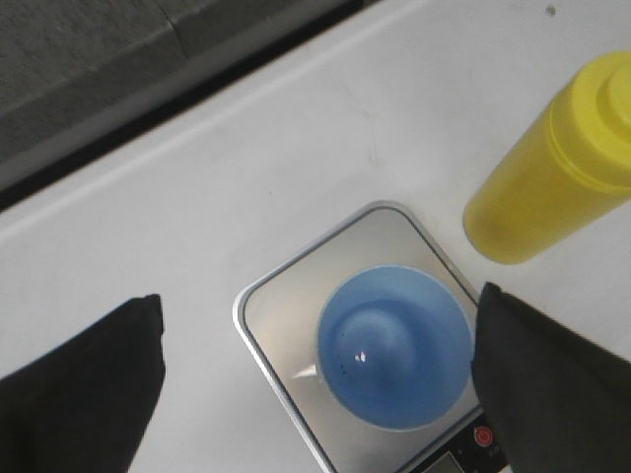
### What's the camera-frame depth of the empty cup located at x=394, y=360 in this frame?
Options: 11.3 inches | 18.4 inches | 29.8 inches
11.3 inches

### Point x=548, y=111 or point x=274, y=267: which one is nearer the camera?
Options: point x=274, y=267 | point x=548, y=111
point x=548, y=111

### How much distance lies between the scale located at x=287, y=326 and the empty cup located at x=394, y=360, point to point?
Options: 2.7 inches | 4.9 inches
2.7 inches

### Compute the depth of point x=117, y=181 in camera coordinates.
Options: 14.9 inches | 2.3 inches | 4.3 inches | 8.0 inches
14.9 inches

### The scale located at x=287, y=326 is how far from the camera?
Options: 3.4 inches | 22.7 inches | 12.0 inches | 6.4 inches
12.0 inches

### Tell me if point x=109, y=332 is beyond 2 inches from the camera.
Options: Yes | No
Yes

